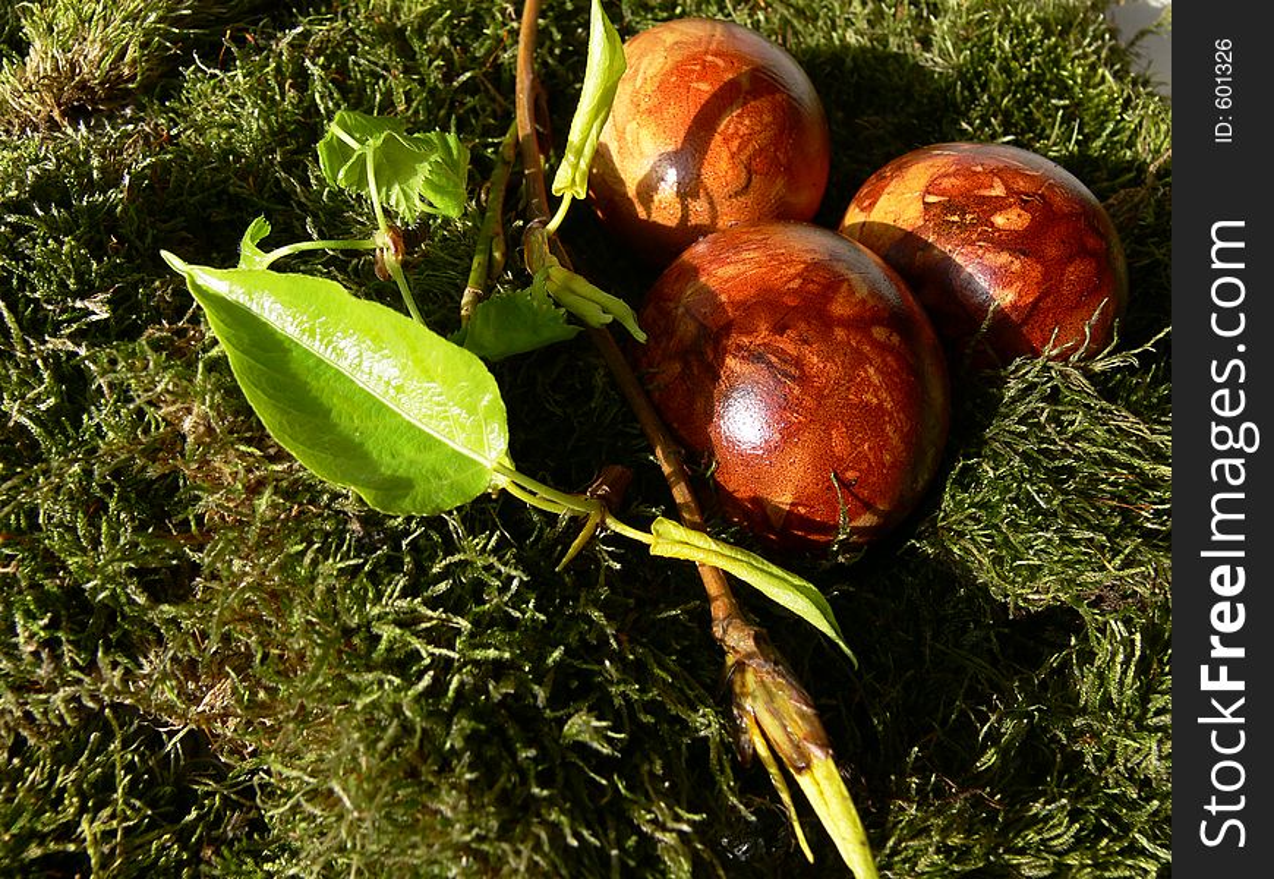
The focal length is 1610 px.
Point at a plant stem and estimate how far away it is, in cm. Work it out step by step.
Location: (491, 230)
Endpoints: (466, 323), (514, 122)
Span in pixels = √((514 − 466)² + (323 − 122)²) = 207 px
Physical span ≈ 3.3 cm
Distance from the camera = focal length × physical span / span in pixels = 1610 × 3.3 / 207 = 25.7 cm
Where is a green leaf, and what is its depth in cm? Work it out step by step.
Location: (356, 387)
Endpoints: (163, 255), (500, 481)
Span in pixels = √((500 − 163)² + (481 − 255)²) = 406 px
Physical span ≈ 5.3 cm
Distance from the camera = focal length × physical span / span in pixels = 1610 × 5.3 / 406 = 21.0 cm
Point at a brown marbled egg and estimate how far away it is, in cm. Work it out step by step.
Location: (798, 381)
Endpoints: (696, 243), (901, 519)
Span in pixels = √((901 − 696)² + (519 − 243)²) = 344 px
Physical span ≈ 5.1 cm
Distance from the camera = focal length × physical span / span in pixels = 1610 × 5.1 / 344 = 23.9 cm
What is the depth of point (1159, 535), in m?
0.26
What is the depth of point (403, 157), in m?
0.24
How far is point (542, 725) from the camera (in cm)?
21.5
